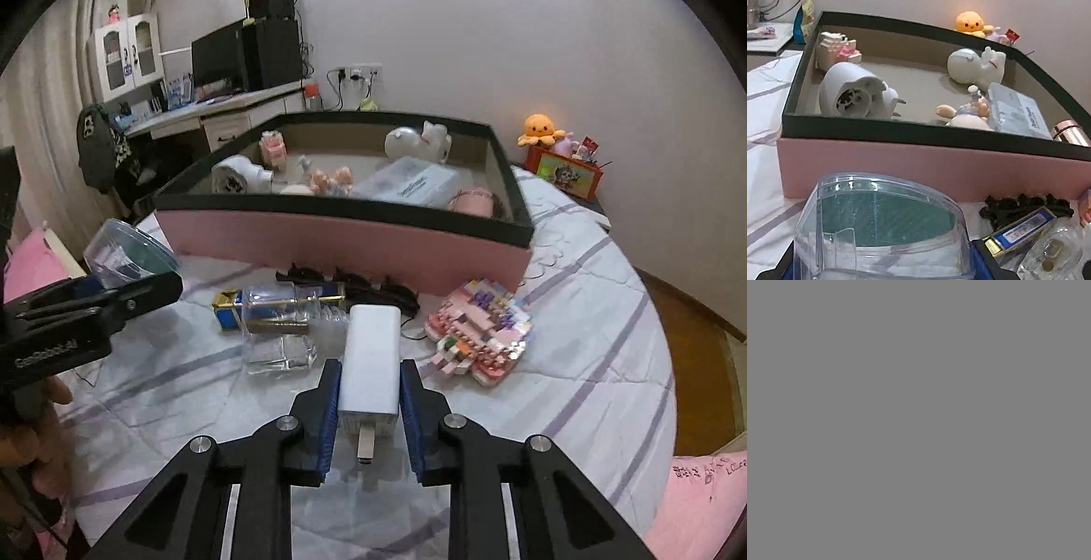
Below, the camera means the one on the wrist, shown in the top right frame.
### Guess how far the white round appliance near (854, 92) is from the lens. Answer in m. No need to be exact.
~0.19 meters.

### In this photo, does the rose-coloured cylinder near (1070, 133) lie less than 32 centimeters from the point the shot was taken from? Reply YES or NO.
YES.

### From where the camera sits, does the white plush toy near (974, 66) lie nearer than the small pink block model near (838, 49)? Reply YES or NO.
NO.

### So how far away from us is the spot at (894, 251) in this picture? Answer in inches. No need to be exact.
~3 inches.

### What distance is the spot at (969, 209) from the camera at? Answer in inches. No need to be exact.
~7 inches.

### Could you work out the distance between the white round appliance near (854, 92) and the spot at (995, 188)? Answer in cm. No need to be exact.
~12 centimeters.

